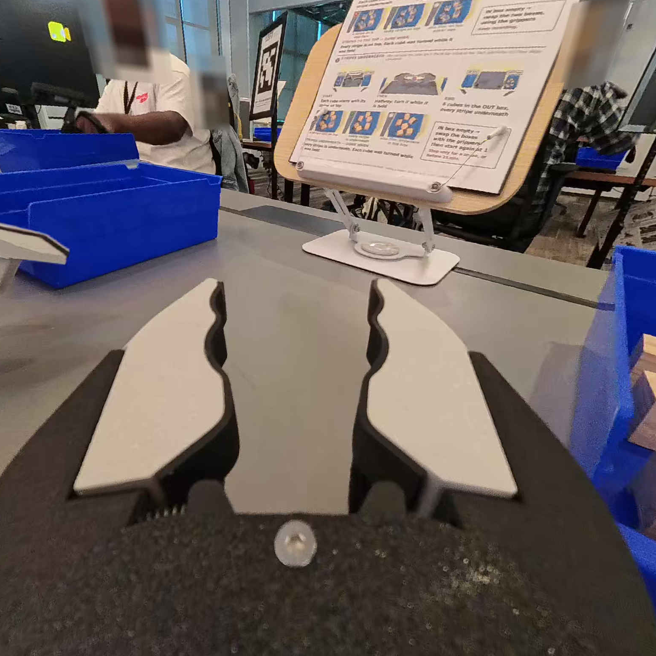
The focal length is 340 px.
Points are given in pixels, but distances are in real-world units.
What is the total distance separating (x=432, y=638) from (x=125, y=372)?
0.075m

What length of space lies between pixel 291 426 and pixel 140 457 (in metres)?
0.187

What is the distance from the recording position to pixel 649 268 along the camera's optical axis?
12.99 inches

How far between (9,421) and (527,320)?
1.609ft

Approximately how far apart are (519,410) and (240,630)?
6.6 centimetres

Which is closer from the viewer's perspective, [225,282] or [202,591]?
[202,591]

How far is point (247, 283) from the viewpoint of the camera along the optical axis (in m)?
0.432

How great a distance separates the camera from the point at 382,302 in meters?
0.112

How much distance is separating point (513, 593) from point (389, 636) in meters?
0.018

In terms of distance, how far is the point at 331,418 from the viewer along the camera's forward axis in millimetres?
256

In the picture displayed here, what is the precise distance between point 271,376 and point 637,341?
34.7 centimetres

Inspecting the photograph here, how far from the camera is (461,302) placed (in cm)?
44.0

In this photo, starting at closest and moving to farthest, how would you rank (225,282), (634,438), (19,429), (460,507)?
(460,507) < (19,429) < (634,438) < (225,282)

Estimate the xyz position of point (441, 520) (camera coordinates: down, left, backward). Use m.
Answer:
(0.035, -0.021, -0.068)

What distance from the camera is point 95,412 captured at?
0.070m

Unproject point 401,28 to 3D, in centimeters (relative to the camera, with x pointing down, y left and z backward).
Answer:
(-39.3, -9.4, -43.2)

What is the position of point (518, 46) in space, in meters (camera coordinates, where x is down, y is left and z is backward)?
(-0.309, -0.206, -0.373)

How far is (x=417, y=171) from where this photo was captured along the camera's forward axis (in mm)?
404

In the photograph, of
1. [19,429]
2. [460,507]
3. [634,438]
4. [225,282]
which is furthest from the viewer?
[225,282]

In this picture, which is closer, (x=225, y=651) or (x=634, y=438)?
(x=225, y=651)

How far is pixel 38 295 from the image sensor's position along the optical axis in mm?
359

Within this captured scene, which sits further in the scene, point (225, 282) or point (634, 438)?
point (225, 282)

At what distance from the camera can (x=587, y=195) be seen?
514.5 centimetres
